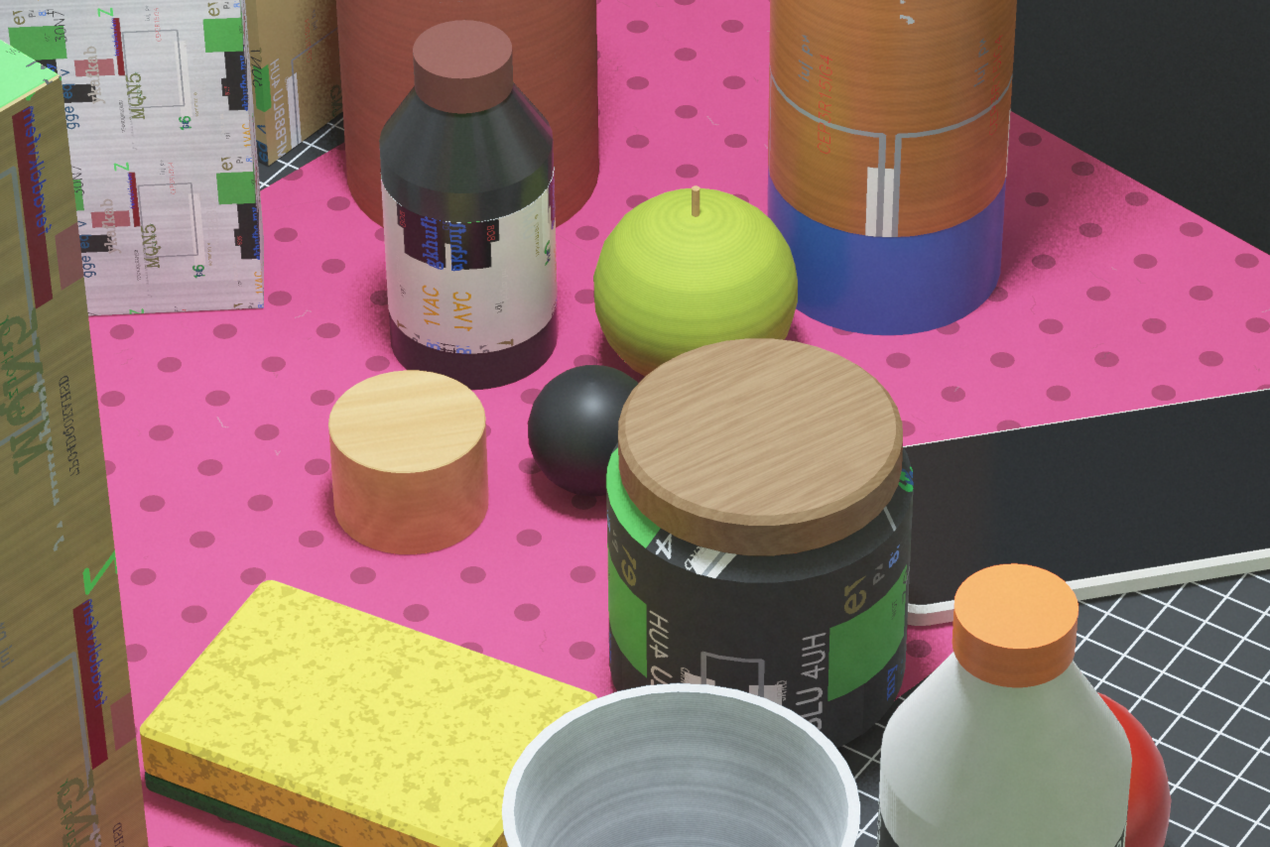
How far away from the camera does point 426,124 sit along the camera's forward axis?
134.5cm

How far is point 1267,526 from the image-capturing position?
1.333 meters

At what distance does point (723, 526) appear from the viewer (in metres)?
1.209

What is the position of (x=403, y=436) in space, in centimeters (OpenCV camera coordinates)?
(-6.9, 0.4, 132.8)

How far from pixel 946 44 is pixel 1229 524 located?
0.168 m

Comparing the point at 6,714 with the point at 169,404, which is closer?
the point at 6,714

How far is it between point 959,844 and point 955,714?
0.106 ft

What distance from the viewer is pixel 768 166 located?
4.644 ft

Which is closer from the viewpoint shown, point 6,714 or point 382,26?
point 6,714

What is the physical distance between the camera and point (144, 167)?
1.386 meters

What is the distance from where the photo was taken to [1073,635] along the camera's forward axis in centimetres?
107.3

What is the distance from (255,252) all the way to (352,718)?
21.6cm

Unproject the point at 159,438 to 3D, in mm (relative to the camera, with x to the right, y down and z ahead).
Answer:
(-147, 5, 1379)

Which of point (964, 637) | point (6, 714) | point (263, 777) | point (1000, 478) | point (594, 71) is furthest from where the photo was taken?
point (594, 71)

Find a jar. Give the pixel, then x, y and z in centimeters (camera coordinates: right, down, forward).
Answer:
[762, 532], at (3.5, 2.9, 120.8)

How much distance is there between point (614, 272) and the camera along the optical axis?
1.368m

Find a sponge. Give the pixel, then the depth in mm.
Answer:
(346, 728), 1247 mm

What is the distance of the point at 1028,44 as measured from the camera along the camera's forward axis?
1.750 metres

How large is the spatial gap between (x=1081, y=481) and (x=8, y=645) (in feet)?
1.204
